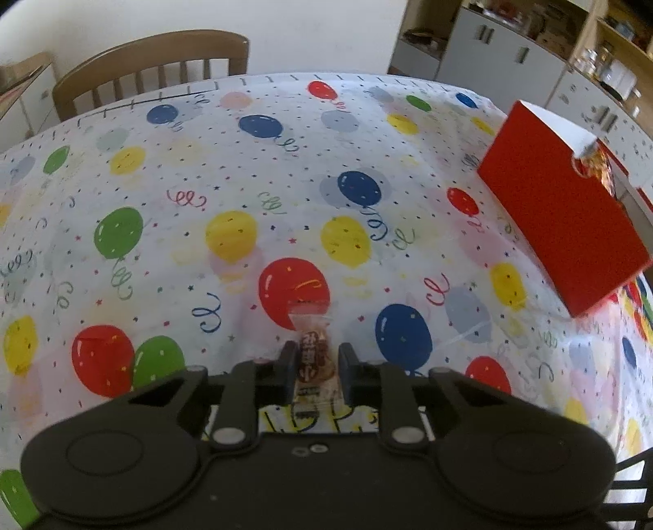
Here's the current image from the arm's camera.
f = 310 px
Camera-to-point at [476, 182] range? Reply in plain English.
Answer:
It's roughly 29.7 cm from the lens.
Camera-to-point at [223, 314] range? Reply in plain English.
Answer:
It's roughly 17.1 cm from the lens.
Camera-to-point at [106, 370] range? Reply in plain English.
Answer:
It's roughly 13.2 cm from the lens.
Camera-to-point at [228, 288] range? Reply in plain English.
Answer:
It's roughly 18.2 cm from the lens.
